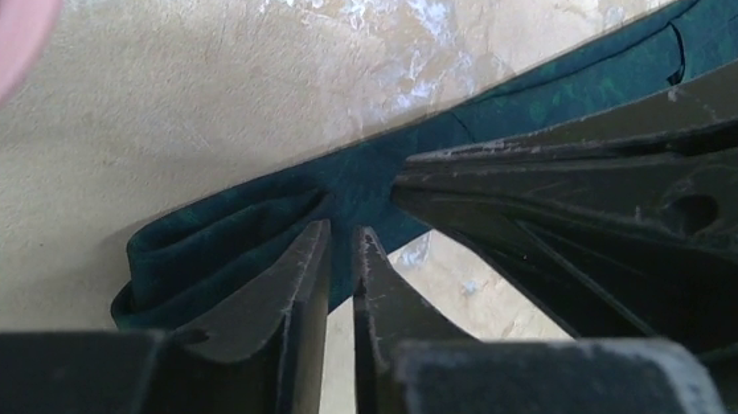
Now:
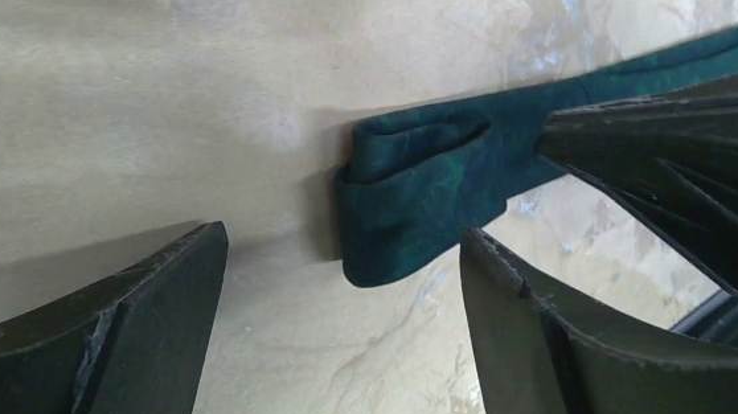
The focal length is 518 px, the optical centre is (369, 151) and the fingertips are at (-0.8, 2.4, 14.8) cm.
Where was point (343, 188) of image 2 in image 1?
[119, 321]
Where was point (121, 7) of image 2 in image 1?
out of view
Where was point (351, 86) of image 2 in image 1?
[138, 179]
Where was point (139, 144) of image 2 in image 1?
out of view
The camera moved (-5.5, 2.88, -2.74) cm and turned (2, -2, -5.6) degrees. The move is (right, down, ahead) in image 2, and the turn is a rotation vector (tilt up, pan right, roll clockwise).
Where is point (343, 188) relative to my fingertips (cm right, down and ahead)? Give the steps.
Match in image 1: (119, 321)
Lens distortion: small
With the camera's turn undone = (119, 321) rotated by (-2, 2, 5.6) degrees = (122, 314)
Disparity in x = 122 − 343 = -221 px
Pixels from centre = 122 − 369 = -247 px
Depth = (focal length × move right − pixels from centre × move ahead) / disparity = (518 × (-5.5) − (-247) × (-2.74)) / (-221) = (-2849 − 676.78) / (-221) = -3525.78 / (-221) = 16.0 cm
Right of the camera = (x − centre x) × depth / focal length = (343 − 369) × 16.0 / 518 = -0.8 cm
Down from the camera = (y − centre y) × depth / focal length = (188 − 151) × 16.0 / 518 = 1.1 cm
From the fingertips = (right, down, depth) − fingertips = (-0.8, 1.1, 16.0) − (-0.8, 2.4, 14.8) = (0.0, -1.3, 1.2) cm
Would closing now pinch that exact spot? no
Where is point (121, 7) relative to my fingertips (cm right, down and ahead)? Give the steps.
Match in image 1: out of view, so can't triangulate
Depth by eye ≈ 12.9 cm
Right of the camera = (x − centre x) × depth / focal length = (121 − 369) × 12.9 / 518 = -6.2 cm
Down from the camera = (y − centre y) × depth / focal length = (7 − 151) × 12.9 / 518 = -3.6 cm
From the fingertips = (right, down, depth) − fingertips = (-6.2, -3.6, 12.9) − (-0.8, 2.4, 14.8) = (-5.4, -6.0, -1.9) cm
Would closing now pinch that exact spot? no
